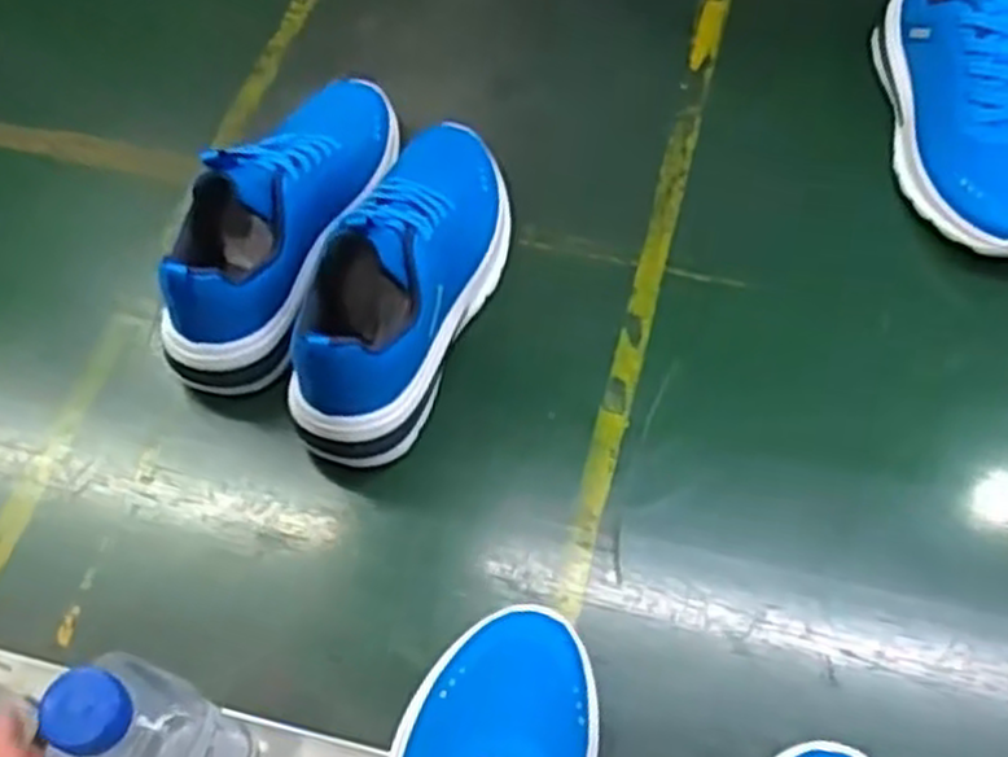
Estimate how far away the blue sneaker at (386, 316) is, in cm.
65.4
